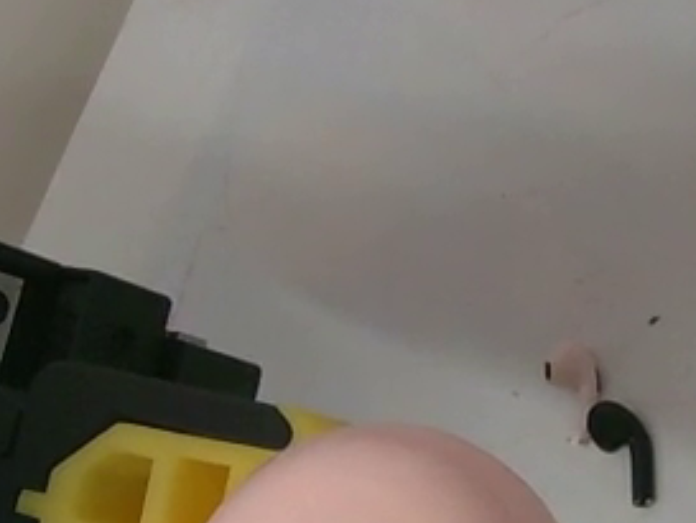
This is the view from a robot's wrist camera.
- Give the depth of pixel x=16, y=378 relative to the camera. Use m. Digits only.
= 0.179
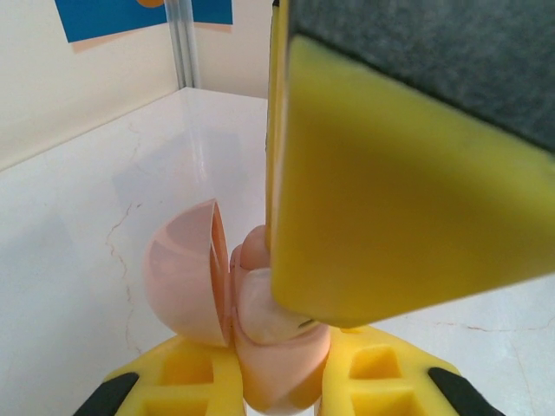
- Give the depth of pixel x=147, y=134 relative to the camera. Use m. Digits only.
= 0.559
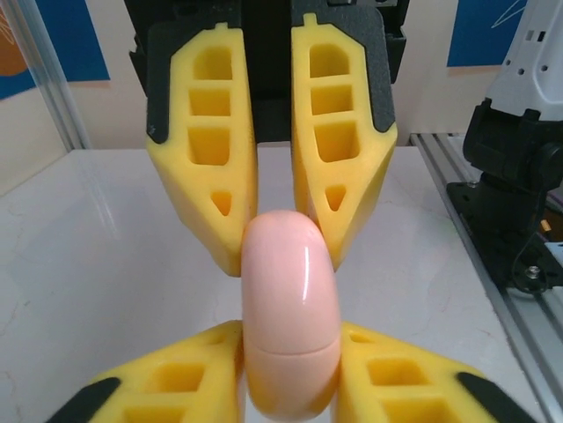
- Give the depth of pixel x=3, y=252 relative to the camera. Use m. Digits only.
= 0.448
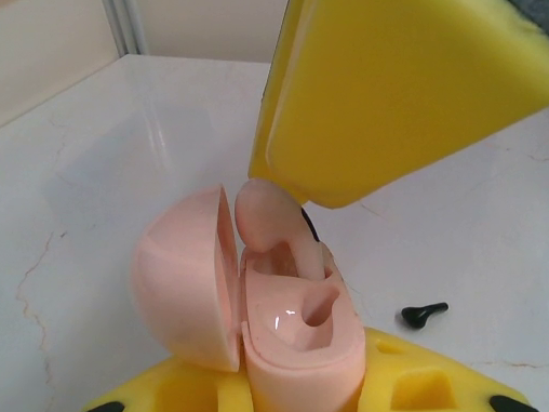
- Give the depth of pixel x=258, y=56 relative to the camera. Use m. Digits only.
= 0.710
